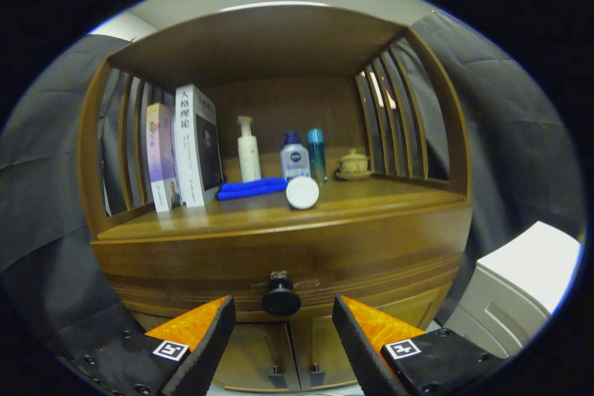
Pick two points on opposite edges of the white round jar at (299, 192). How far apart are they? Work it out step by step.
Physical size ≈ 3.8 cm
Edges: (285, 192), (319, 192)
Apparent size = 319 - 285 = 34 px
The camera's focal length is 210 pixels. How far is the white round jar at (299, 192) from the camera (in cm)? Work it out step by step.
Depth = focal length · physical size / apparent size = 210 · 3.8 / 34 = 23.5 cm
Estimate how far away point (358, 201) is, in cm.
24.9
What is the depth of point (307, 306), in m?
0.228
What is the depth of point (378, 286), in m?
0.227
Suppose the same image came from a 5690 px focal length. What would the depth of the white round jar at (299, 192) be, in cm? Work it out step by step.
Depth = focal length · physical size / apparent size = 5690 · 3.8 / 34 = 635.9 cm
